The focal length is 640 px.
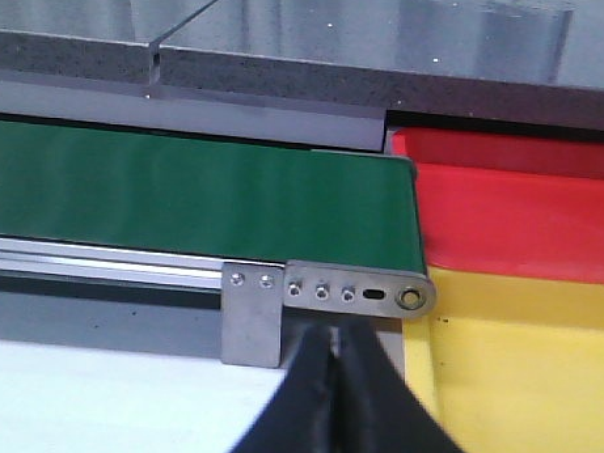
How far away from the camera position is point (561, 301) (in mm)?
409

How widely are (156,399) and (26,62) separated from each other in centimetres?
40.6

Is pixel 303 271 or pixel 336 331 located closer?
pixel 336 331

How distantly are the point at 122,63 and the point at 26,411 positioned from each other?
365mm

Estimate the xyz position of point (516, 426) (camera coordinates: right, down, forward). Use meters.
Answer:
(0.112, 0.104, 0.338)

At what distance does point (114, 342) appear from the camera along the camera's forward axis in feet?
1.268

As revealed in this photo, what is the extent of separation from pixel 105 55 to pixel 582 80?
44.6cm

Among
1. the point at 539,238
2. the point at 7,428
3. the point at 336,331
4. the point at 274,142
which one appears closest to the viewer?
the point at 336,331

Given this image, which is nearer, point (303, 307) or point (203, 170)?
point (303, 307)

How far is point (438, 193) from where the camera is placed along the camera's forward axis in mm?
575

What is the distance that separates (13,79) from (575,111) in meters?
0.533

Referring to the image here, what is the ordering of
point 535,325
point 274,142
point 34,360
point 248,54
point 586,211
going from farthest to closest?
1. point 274,142
2. point 248,54
3. point 586,211
4. point 535,325
5. point 34,360

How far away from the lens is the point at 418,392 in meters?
0.324

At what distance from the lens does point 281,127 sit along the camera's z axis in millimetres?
638

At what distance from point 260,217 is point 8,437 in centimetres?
16.7

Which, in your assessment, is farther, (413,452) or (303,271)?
(303,271)

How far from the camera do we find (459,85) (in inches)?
22.78

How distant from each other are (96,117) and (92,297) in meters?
0.288

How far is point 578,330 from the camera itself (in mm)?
410

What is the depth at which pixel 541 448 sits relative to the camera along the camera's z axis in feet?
1.072

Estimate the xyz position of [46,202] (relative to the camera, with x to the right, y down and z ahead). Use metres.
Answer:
(-0.148, -0.014, 0.384)

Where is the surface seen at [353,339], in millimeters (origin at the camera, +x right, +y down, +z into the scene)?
(8, 18, 105)

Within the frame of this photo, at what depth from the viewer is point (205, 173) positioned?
431 mm
